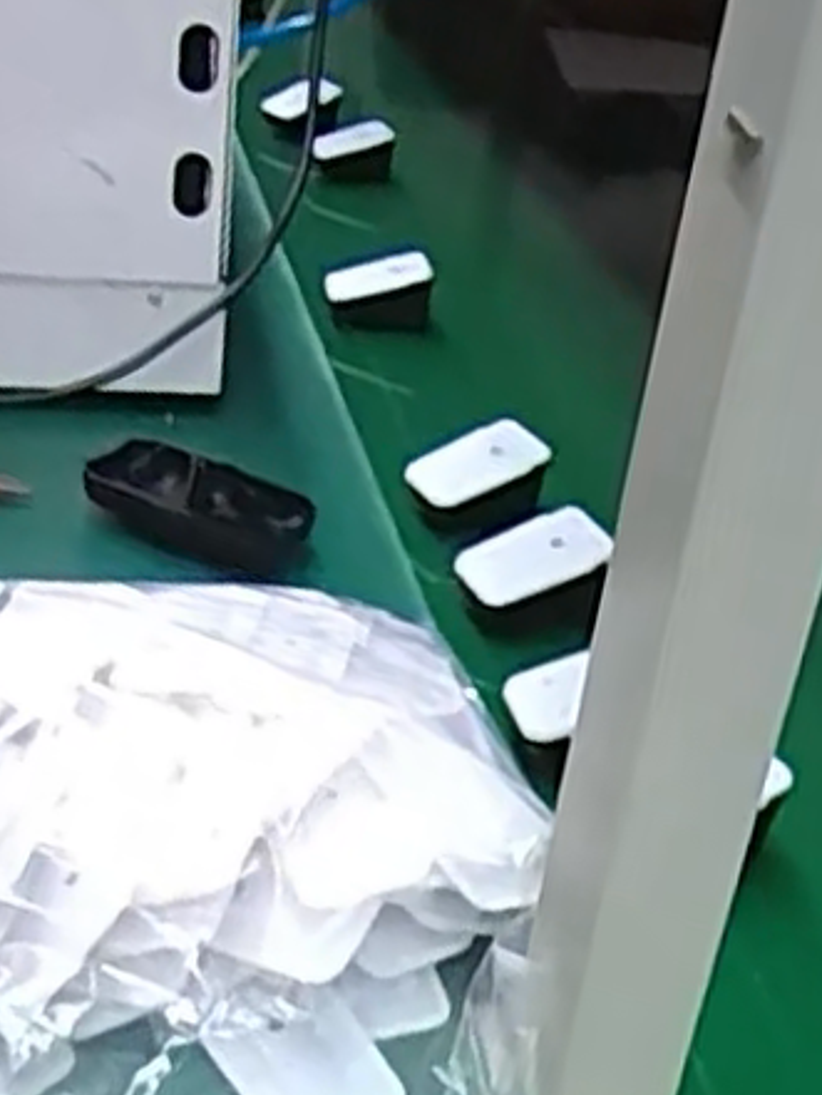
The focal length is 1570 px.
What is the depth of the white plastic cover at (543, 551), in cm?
74.3
